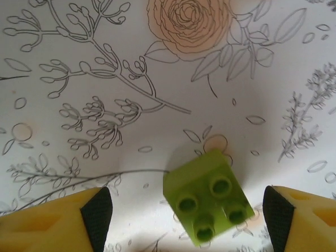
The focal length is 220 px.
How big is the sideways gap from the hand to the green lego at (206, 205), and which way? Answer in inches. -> right 0.3 inches
